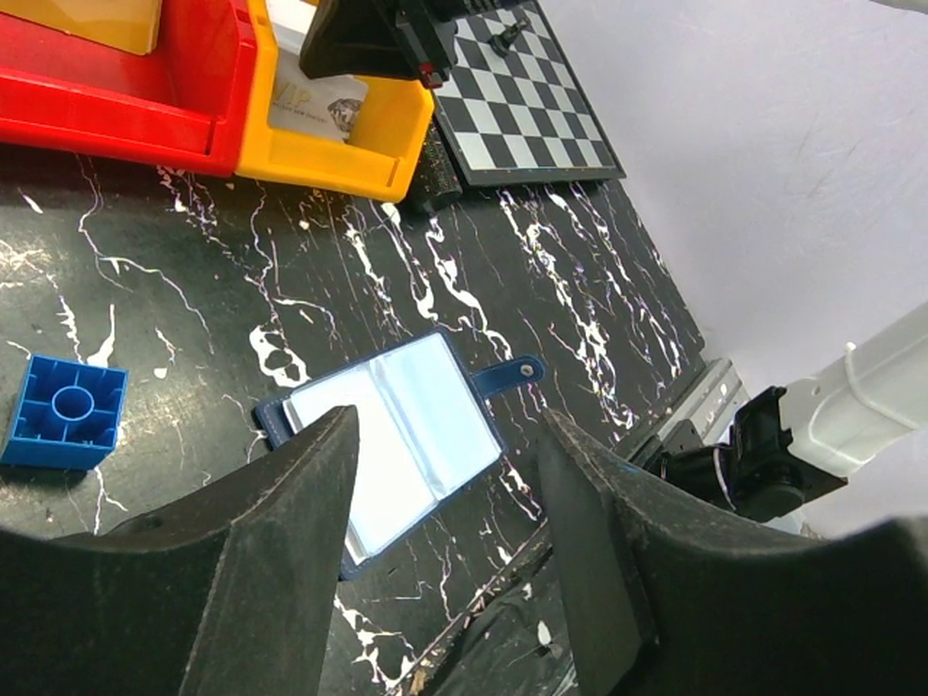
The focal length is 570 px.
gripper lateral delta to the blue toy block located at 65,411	Left 0.144 m
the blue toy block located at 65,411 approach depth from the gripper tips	0.037 m
